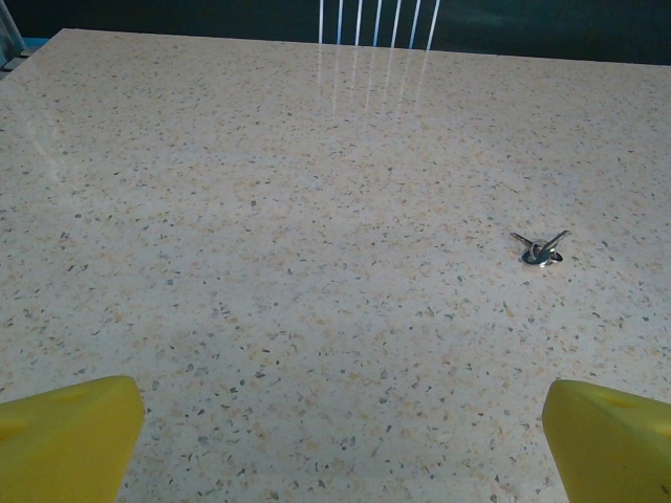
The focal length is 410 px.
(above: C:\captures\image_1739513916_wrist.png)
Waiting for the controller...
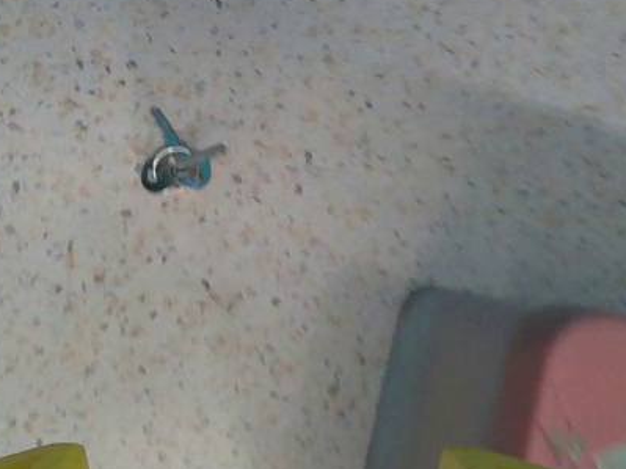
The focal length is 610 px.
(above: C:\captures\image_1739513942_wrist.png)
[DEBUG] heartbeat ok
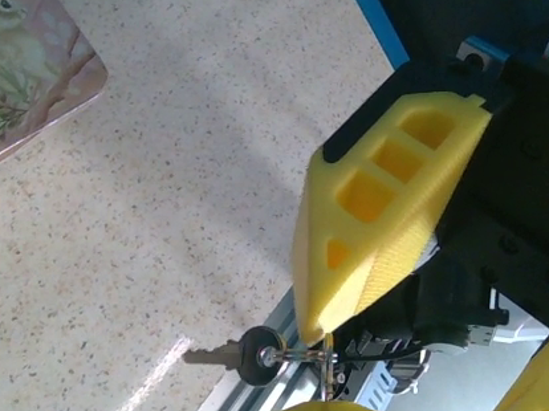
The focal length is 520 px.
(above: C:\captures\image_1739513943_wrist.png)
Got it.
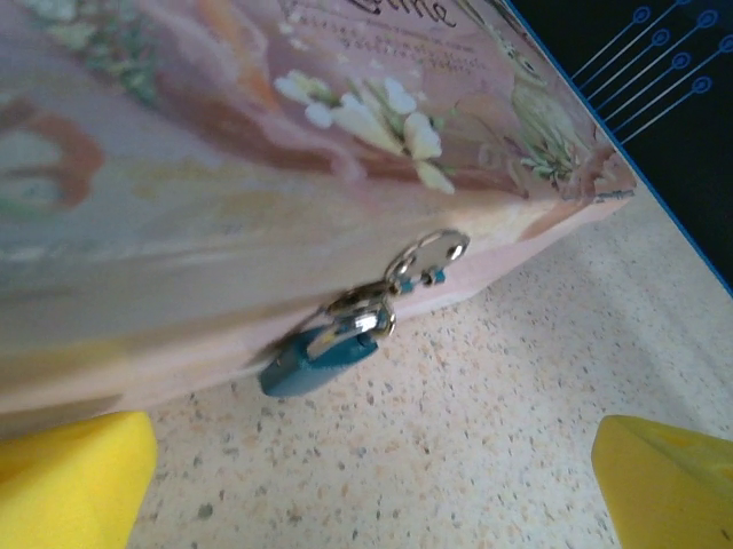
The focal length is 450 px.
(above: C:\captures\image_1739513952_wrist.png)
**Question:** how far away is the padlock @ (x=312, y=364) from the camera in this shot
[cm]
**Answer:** Looks like 10.8 cm.

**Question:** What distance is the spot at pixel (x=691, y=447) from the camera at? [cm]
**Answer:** Its depth is about 7.4 cm.

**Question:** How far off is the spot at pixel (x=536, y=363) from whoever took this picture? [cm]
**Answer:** 21.9 cm, roughly.

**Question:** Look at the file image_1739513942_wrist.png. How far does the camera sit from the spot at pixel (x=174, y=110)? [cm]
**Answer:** 20.5 cm from the camera.

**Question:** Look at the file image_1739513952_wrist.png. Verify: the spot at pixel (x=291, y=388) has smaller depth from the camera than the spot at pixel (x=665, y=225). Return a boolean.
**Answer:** true

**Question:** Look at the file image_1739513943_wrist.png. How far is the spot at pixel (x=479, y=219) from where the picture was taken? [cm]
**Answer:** Roughly 15.2 cm.

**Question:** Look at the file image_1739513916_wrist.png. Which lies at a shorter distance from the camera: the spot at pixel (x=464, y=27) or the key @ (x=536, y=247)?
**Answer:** I'd say the key @ (x=536, y=247).

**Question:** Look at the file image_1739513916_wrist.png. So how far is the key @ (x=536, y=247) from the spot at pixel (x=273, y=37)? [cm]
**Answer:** Roughly 33.2 cm.

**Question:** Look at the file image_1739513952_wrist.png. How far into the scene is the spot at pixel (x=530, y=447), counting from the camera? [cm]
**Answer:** Roughly 18.7 cm from the viewpoint.

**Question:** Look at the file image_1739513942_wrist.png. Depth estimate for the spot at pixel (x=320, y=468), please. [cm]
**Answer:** Around 22.2 cm.

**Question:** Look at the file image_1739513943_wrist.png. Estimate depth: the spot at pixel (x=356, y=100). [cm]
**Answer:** Close to 58.1 cm.

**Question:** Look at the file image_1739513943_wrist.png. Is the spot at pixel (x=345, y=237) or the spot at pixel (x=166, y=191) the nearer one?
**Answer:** The spot at pixel (x=345, y=237) is in front.

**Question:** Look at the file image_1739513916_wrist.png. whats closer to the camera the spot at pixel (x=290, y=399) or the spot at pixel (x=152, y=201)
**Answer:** the spot at pixel (x=290, y=399)

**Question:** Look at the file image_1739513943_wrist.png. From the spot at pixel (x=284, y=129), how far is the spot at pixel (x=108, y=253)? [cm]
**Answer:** 21.1 cm or so.

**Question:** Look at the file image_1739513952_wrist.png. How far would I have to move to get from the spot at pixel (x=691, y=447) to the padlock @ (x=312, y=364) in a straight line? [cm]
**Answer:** 7.6 cm

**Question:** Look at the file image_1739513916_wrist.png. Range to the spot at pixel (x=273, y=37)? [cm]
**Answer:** Around 41.2 cm.

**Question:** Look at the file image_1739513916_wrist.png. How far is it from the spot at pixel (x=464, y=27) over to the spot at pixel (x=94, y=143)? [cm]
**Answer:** I'd say 35.3 cm.

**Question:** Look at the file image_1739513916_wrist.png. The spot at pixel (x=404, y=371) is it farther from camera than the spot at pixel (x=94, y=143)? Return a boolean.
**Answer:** false

